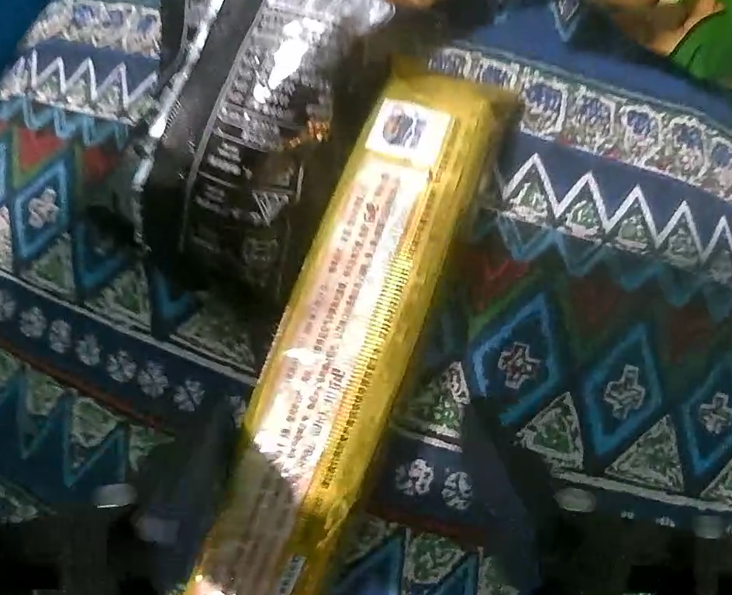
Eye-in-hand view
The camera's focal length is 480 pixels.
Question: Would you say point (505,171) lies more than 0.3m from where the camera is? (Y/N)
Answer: N

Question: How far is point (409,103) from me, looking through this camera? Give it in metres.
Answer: 0.120m

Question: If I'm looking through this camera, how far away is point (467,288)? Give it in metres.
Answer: 0.143m

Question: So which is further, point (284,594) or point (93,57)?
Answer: Point (93,57)

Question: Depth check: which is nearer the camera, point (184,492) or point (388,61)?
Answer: Point (184,492)

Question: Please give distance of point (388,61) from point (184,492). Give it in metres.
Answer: 0.110m

